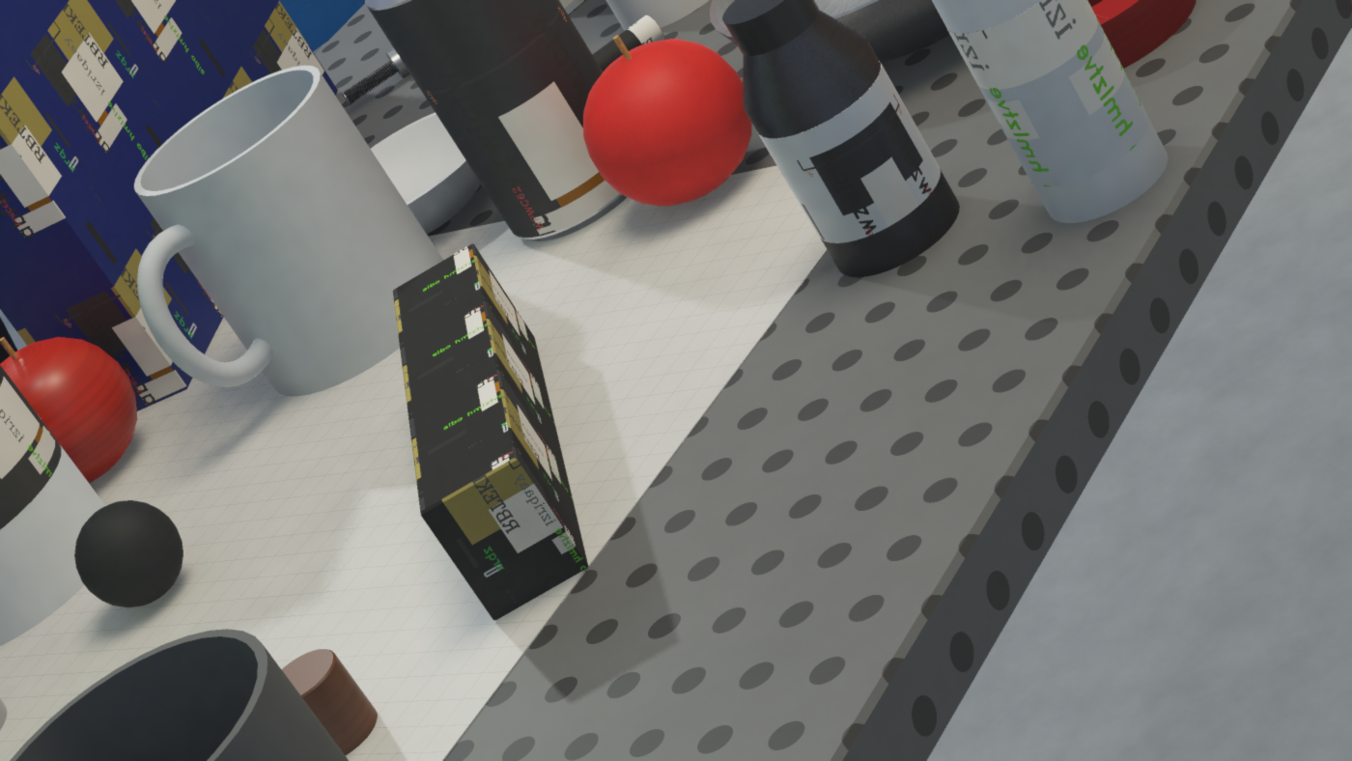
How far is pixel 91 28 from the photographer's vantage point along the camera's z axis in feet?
4.305

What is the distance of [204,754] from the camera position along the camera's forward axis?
0.826 meters

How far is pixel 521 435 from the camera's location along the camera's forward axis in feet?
3.148

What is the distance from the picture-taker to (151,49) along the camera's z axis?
1354mm

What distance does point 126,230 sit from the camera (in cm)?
127.5

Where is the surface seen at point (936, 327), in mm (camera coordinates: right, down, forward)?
(84, -17, 958)

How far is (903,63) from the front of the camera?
115.7 cm

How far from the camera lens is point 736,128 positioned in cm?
112.6

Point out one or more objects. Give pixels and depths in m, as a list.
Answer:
- bottle [839, 135]: 0.987 m
- ball [128, 553]: 1.078 m

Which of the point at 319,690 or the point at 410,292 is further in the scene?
the point at 410,292

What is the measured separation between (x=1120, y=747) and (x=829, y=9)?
745 mm

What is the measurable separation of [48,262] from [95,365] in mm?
58

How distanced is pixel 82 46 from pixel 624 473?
1.424ft

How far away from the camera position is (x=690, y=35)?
1312 mm

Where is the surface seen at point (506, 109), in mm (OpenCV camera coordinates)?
(-67, -106, 1159)

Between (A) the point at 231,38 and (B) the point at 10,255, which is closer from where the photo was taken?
(B) the point at 10,255

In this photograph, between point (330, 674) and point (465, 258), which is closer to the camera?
point (330, 674)

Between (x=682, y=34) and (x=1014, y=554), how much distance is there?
515 millimetres
